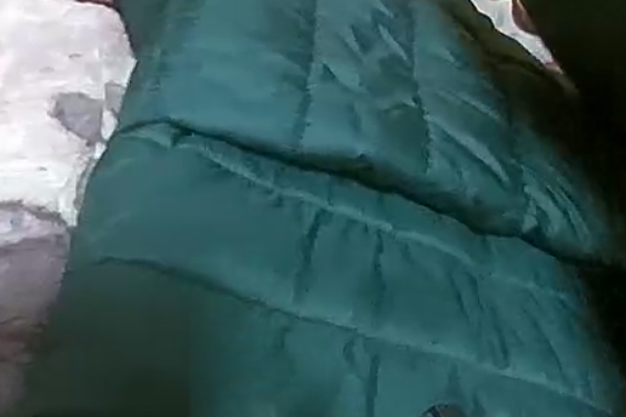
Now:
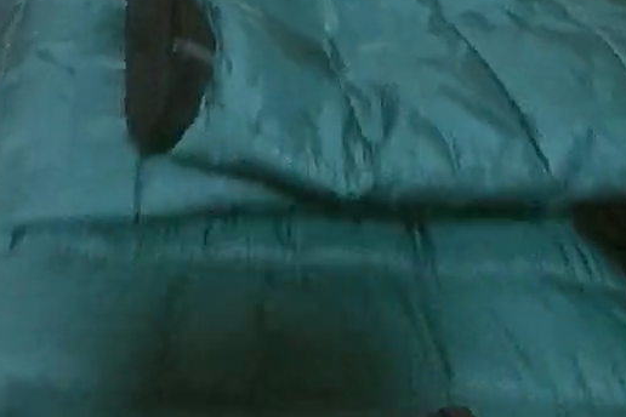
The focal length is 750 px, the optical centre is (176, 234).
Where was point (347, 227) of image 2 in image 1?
[431, 216]
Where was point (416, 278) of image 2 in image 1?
[480, 275]
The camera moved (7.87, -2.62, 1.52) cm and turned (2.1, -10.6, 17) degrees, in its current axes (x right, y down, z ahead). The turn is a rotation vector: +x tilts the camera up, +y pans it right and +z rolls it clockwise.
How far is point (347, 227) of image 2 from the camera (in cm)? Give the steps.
Same point in image 1: (431, 216)
Lens distortion: too large to triangulate
Estimated depth ≈ 21.0 cm
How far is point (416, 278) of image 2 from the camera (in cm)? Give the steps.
Same point in image 1: (480, 275)
Lens distortion: too large to triangulate
Estimated depth ≈ 19.9 cm
